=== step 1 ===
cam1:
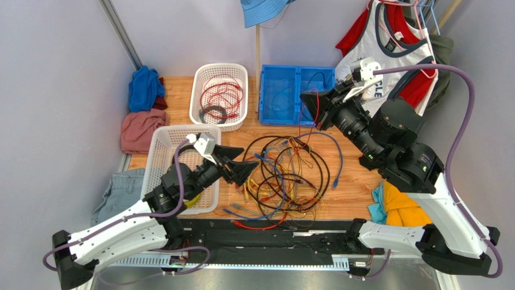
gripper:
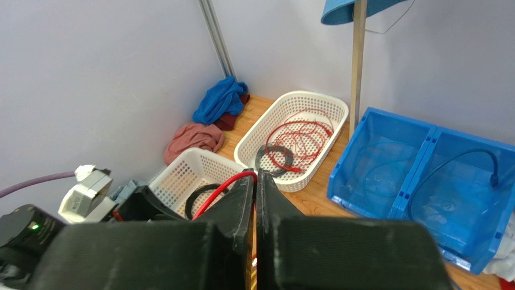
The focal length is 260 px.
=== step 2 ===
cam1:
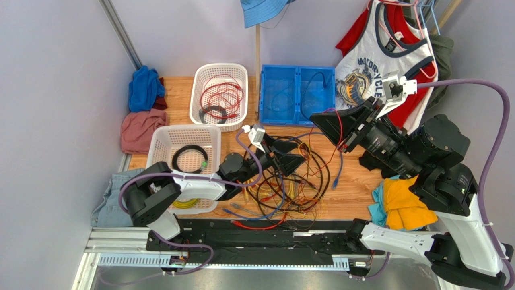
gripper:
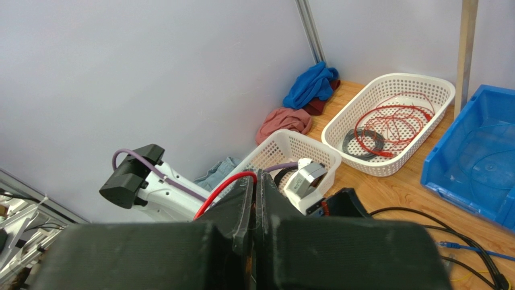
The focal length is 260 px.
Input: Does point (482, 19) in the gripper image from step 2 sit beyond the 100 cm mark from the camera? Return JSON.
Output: {"result": false}
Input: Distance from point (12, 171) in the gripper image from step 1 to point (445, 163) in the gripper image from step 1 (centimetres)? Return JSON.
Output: {"result_cm": 103.1}
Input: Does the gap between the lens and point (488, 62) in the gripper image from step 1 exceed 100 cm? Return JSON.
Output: {"result": false}
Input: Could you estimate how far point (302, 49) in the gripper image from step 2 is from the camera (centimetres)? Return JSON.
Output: {"result_cm": 100.9}
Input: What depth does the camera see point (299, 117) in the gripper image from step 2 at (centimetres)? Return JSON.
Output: {"result_cm": 92.4}
